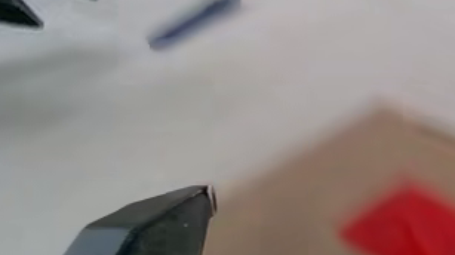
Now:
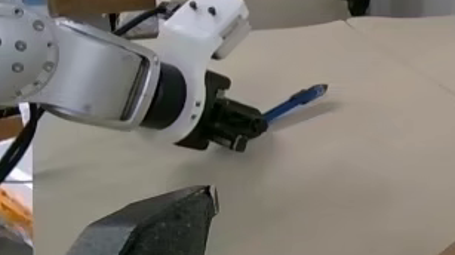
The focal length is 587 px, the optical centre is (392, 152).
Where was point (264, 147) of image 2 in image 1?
[170, 52]
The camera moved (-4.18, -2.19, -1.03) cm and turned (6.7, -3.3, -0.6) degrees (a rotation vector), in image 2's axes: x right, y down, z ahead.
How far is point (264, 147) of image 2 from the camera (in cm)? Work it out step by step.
Same point in image 1: (170, 52)
Lens distortion: small
Without the rotation = (170, 52) rotated by (-6.7, 3.3, 0.6) degrees = (211, 121)
Disparity in x = 211 − 264 = -53 px
Pixels from centre = 211 − 392 = -181 px
Depth = (focal length × move right − pixels from centre × move ahead) ÷ disparity = (587 × (-4.18) − (-181) × (-1.03)) ÷ (-53) = (-2453.66 − 186.43) ÷ (-53) = -2640.09 ÷ (-53) = 49.8 cm
